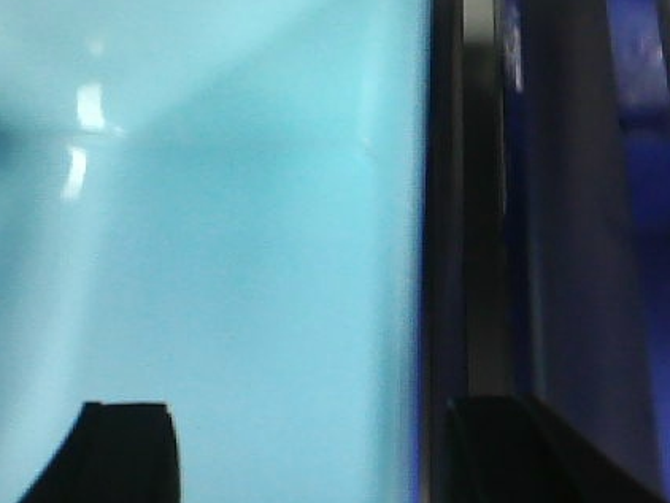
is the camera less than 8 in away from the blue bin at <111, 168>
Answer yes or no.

no

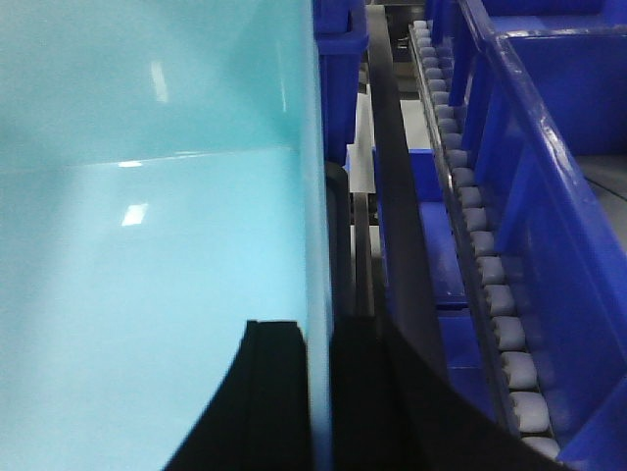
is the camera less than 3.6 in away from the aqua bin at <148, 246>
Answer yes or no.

no

